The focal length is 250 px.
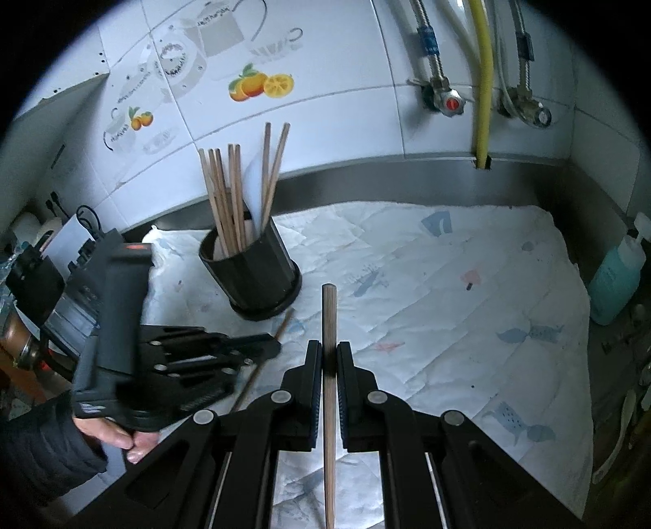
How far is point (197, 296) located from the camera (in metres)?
0.394

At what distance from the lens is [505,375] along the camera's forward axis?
19.3cm

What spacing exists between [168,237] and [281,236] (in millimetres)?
272

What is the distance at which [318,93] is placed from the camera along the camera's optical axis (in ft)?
0.900

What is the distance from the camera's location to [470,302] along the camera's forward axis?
0.262 meters

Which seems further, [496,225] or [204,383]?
[496,225]

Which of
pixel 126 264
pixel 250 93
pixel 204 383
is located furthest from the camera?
pixel 250 93

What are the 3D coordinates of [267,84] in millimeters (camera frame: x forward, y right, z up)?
(266, -85, 278)

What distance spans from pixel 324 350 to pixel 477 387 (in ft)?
0.617

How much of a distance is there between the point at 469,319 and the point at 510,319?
0.177 feet

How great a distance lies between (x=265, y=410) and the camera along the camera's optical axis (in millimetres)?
68

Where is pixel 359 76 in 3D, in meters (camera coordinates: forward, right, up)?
(0.249, 0.044, 0.272)

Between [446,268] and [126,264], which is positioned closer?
[126,264]

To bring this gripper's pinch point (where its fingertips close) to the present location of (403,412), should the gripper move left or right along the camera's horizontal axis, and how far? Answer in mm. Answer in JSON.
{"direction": "right", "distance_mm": 22}

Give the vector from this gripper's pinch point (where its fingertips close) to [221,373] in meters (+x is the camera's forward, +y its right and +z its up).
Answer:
(0.025, -0.075, -0.029)

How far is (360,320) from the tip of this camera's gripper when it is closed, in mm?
166

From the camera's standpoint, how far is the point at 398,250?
351 mm

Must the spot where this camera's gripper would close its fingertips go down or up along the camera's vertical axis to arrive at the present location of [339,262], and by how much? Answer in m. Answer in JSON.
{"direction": "up", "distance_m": 0.062}

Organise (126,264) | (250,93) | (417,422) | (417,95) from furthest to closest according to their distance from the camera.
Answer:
(250,93) → (417,95) → (126,264) → (417,422)

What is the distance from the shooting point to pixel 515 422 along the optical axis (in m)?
0.156

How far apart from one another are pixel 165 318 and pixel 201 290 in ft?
0.293

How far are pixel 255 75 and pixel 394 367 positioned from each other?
1.372 ft

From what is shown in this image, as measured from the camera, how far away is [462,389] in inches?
7.91

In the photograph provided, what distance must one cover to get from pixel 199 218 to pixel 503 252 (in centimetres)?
52.2

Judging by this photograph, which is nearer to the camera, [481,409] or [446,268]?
[481,409]

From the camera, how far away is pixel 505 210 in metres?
0.305

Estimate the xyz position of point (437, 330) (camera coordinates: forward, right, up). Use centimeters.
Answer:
(25.4, 12.2, -5.6)
